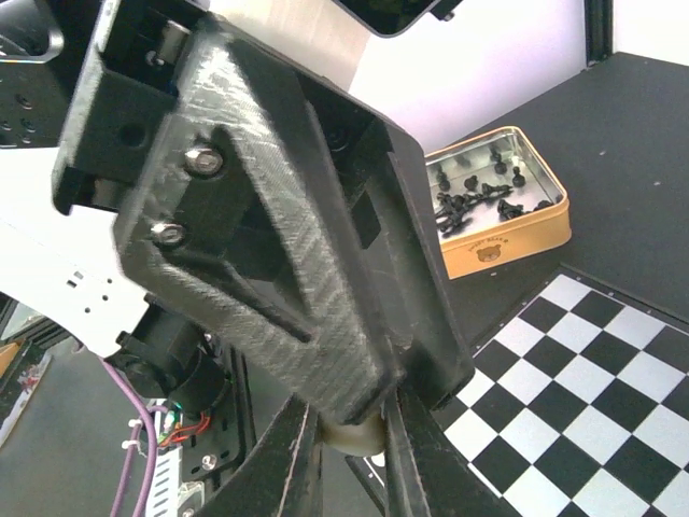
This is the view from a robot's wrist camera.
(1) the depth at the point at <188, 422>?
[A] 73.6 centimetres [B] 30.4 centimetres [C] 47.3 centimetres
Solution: [C]
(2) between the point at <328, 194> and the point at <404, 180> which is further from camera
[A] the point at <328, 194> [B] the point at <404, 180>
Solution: [B]
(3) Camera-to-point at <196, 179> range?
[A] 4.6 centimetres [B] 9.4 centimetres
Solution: [B]
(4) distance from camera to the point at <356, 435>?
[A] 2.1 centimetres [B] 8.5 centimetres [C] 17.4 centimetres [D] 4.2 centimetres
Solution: [B]
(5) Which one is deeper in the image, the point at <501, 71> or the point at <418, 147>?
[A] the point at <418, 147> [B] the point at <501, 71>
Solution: [B]
